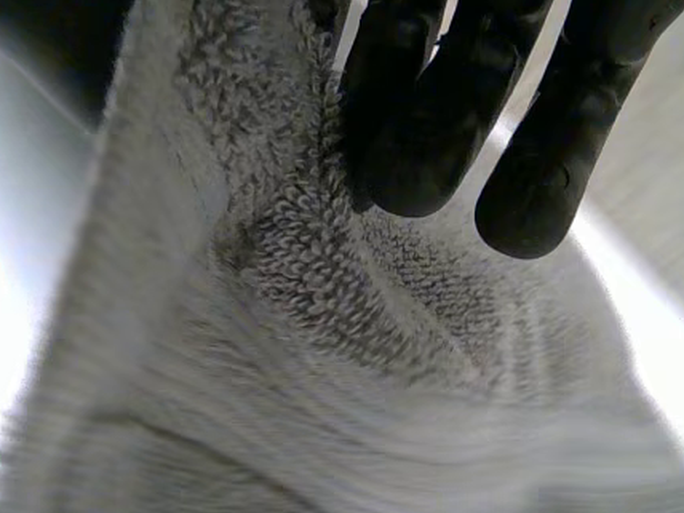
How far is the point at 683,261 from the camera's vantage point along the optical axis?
52.4 centimetres

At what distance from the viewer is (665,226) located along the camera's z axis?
0.53 m

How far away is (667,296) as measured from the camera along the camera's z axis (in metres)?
0.54

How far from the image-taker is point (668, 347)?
0.52 m

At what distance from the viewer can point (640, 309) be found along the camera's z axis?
0.53m
